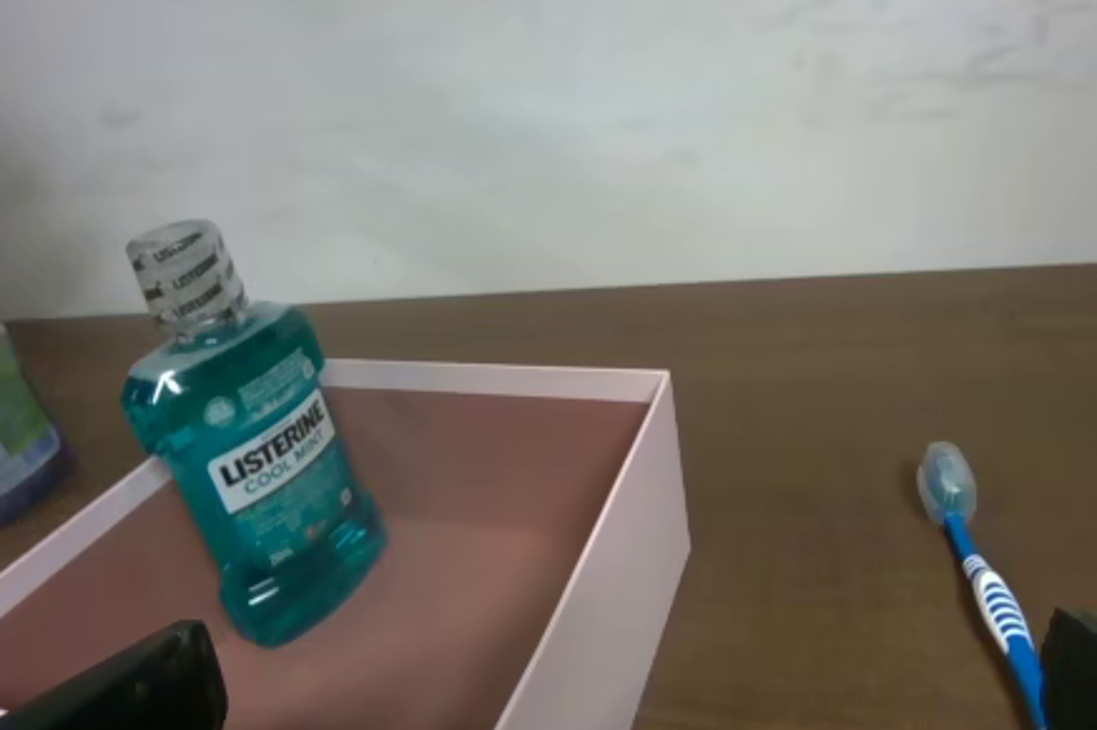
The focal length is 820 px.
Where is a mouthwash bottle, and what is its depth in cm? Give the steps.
Location: (229, 417)
Edge pixels: (167, 462), (320, 386)
Apparent size = √((320 − 167)² + (462 − 386)²) = 171 px
Physical size ≈ 6.2 cm
Distance = focal length × physical size / apparent size = 820 × 6.2 / 171 = 29.7 cm
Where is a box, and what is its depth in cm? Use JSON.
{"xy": [443, 708], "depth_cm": 30.9}
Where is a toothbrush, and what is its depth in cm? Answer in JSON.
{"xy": [945, 470], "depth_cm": 35.8}
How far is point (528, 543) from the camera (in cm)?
38.7
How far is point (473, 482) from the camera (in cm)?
38.7
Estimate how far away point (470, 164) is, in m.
0.622
